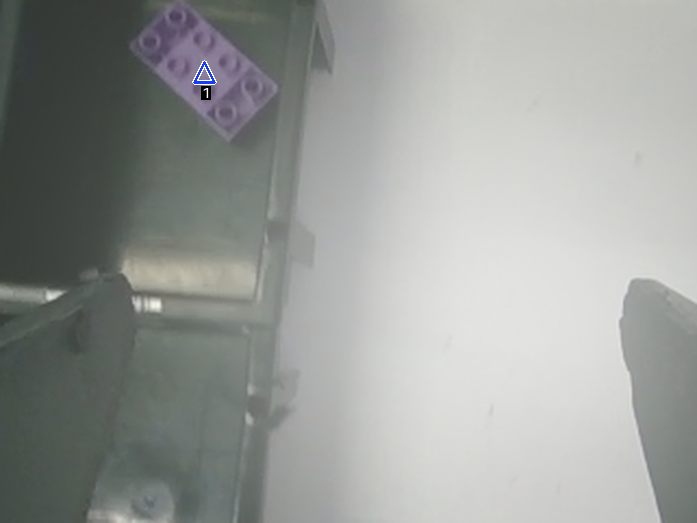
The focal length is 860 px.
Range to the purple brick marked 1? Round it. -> 37 centimetres.
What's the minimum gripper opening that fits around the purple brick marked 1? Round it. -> 3 centimetres.
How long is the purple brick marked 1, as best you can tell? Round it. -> 6 centimetres.
